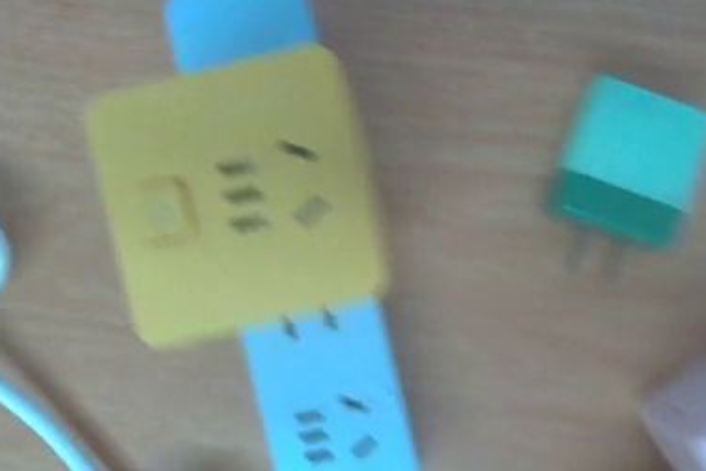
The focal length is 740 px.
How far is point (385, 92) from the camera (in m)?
0.25
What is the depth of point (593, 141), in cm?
22.5
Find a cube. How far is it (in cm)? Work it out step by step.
Location: (639, 144)
Edges: (608, 233), (658, 94)
Apparent span = √((658 − 608)² + (233 − 94)²) = 148 px
True span ≈ 4.5 cm
Distance from the camera = focal length × true span / apparent span = 740 × 4.5 / 148 = 22.5 cm
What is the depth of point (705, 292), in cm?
25.1
